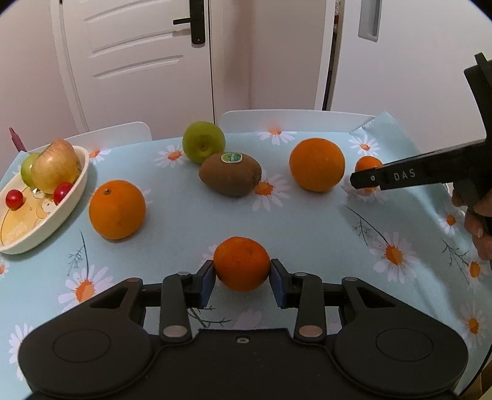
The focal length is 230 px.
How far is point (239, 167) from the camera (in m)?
0.22
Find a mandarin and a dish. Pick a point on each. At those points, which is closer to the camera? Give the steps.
Mandarin: at (241, 263), depth ≈ 13.3 cm
Dish: at (78, 185), depth ≈ 20.7 cm
Compare the depths: 13.3 < 20.7
Closer: mandarin
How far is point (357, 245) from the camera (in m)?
0.20
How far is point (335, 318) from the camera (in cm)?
14.9
